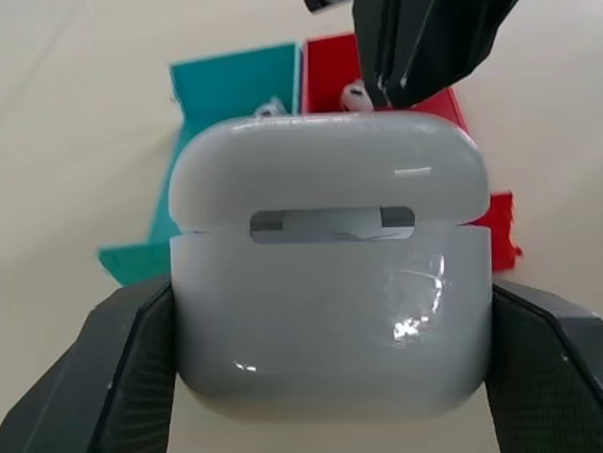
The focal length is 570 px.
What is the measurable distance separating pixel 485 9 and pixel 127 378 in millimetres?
104

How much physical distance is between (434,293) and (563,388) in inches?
0.89

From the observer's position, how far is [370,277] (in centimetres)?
8.5

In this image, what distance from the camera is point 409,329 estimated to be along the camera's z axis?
3.31 inches

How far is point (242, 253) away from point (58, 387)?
0.03 m

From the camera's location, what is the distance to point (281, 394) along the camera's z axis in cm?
8.4

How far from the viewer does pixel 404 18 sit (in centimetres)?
11.6

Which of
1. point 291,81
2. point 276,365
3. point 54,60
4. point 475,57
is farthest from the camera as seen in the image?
point 54,60

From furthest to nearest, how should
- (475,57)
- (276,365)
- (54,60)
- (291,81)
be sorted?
(54,60) → (291,81) → (475,57) → (276,365)

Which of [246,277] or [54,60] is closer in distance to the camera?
[246,277]

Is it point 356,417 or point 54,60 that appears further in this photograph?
point 54,60

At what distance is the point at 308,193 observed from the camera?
0.276 feet

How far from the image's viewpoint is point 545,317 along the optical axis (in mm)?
78

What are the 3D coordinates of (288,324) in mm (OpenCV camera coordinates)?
(-2, 15, 85)

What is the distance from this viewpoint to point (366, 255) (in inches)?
3.37

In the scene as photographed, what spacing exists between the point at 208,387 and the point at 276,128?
41mm

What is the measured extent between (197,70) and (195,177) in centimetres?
27.6

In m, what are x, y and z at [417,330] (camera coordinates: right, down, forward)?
(0.017, 0.016, 0.084)

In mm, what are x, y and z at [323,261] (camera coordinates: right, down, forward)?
(3, 5, 86)

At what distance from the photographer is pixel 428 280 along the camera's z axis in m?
0.09

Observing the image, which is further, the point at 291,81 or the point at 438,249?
the point at 291,81

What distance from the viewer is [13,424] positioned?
0.06 meters

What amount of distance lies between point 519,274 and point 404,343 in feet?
0.50
